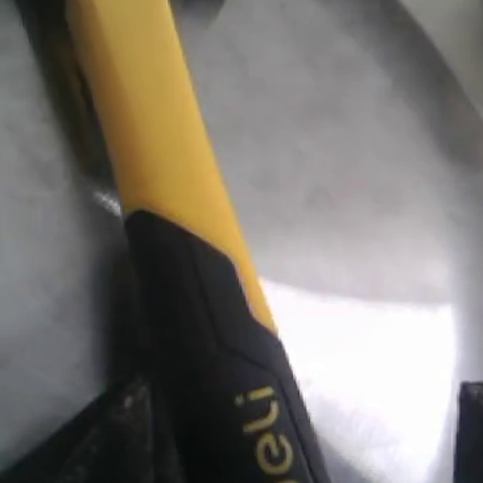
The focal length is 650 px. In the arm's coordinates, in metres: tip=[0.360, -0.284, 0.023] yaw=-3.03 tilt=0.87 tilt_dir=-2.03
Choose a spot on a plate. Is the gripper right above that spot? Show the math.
Plate: pixel (396, 221)
Where the gripper would land: (290, 431)
Gap right in the image ≈ 0.061 m
Gap up in the image ≈ 0.071 m
Image right, in the arm's axes = (cos(yaw), sin(yaw)) = (cos(-3.03), sin(-3.03)) = (-0.994, -0.111)
Image up, in the arm's axes = (-sin(yaw), cos(yaw)) = (0.111, -0.994)
Move = gap right * image right + gap up * image up = 0.061 * (-0.994, -0.111) + 0.071 * (0.111, -0.994) = (-0.053, -0.077) m
Target = tip + move = (0.360, -0.284) + (-0.053, -0.077) = (0.307, -0.361) m
Length of the move = sqrt((-0.053)^2 + (-0.077)^2) = 0.093 m
Lined up (within 0.02 m)? 0.093 >= 0.02, so no
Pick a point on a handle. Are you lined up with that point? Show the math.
Handle: pixel (165, 166)
Where the gripper would land: (290, 431)
Gap right in the image ≈ -0.024 m
Gap up in the image ≈ 0.057 m
Image right, in the arm's axes = (cos(yaw), sin(yaw)) = (cos(-3.03), sin(-3.03)) = (-0.994, -0.111)
Image up, in the arm's axes = (-sin(yaw), cos(yaw)) = (0.111, -0.994)
Move = gap right * image right + gap up * image up = -0.024 * (-0.994, -0.111) + 0.057 * (0.111, -0.994) = (0.030, -0.054) m
Target = tip + move = (0.360, -0.284) + (0.030, -0.054) = (0.390, -0.338) m
Length of the move = sqrt(0.030^2 + (-0.054)^2) = 0.062 m
Lined up (within 0.02 m)? 0.062 >= 0.02, so no
